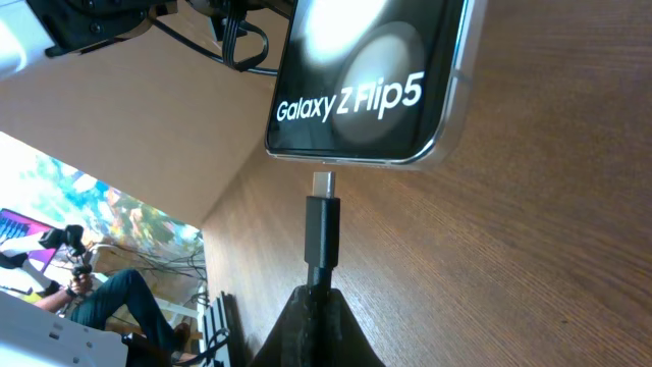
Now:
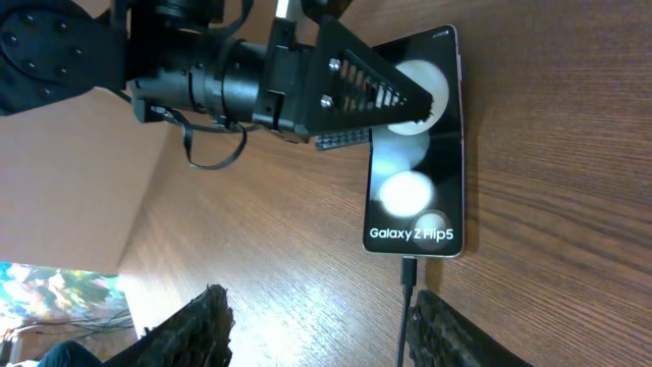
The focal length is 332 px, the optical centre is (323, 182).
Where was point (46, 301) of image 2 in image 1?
[124, 227]
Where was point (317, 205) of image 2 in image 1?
[444, 237]
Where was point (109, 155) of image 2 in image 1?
[224, 121]
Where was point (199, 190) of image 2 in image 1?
[303, 178]
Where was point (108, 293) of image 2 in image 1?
[172, 237]
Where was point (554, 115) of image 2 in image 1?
out of view
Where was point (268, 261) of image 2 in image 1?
[371, 274]
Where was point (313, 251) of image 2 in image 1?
[430, 282]
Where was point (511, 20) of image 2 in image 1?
out of view
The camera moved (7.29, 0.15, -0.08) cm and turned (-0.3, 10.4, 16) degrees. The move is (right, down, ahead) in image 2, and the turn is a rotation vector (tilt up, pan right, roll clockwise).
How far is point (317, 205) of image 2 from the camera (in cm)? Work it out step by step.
In image 1: (444, 237)
Lens distortion: small
Without the rotation = (444, 237) rotated by (0.3, -10.4, -16) degrees = (389, 207)
Disparity in x = 389 - 317 = 72 px
Pixels from centre = 389 - 323 = 66 px
Depth = (focal length * move right - pixels from centre * move ahead) / disparity = (332 * 7.29 - 66 * (-0.08)) / 72 = (2420.28 - (-5.28)) / 72 = 2425.56 / 72 = 33.7 cm
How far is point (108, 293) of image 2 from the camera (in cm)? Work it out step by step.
In image 1: (172, 237)
Lens distortion: small
Without the rotation = (172, 237) rotated by (0.3, -10.4, -16) degrees = (117, 293)
Disparity in x = 117 - 108 = 9 px, too small to triangulate
Estimated depth ≈ 221.5 cm
